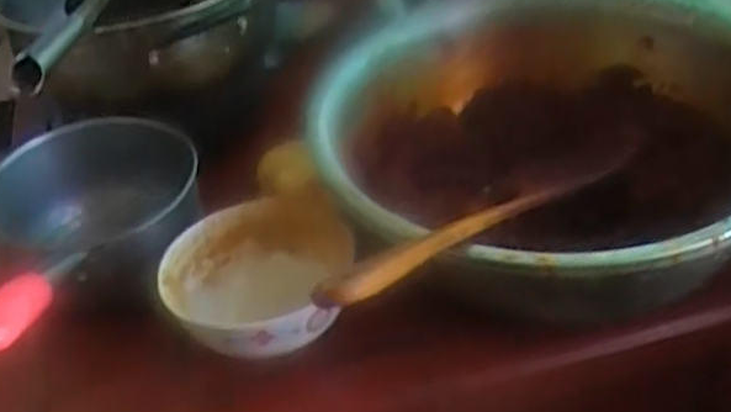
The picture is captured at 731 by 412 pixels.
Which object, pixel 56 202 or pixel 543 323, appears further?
pixel 56 202

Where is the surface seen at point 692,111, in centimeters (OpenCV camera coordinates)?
(27.2, -7.9, 75.6)

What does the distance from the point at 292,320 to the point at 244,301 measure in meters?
0.096

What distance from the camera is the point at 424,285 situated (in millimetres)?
586

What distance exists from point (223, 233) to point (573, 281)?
10.55 inches

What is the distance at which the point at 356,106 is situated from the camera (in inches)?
28.26

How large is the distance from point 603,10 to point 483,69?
11.3cm

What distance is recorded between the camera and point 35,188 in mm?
805

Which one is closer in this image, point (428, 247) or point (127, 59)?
point (428, 247)

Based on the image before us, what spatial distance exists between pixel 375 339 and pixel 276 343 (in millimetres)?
66

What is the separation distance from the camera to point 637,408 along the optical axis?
2.247ft

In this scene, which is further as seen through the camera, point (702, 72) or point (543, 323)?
point (702, 72)

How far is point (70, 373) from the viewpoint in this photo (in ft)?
2.099

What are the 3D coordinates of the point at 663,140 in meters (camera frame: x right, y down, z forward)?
(0.232, -0.051, 0.707)

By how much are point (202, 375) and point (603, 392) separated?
0.934 feet

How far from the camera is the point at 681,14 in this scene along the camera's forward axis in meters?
0.717

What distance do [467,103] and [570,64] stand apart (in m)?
0.094

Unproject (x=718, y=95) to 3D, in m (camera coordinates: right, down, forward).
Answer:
(0.284, -0.089, 0.731)

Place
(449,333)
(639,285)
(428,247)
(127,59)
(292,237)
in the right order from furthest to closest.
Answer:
(127,59) → (292,237) → (449,333) → (639,285) → (428,247)

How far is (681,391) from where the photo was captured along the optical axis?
2.237 ft

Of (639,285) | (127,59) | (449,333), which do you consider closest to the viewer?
(639,285)

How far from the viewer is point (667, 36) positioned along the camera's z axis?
2.417 ft

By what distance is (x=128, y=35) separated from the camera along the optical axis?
713mm
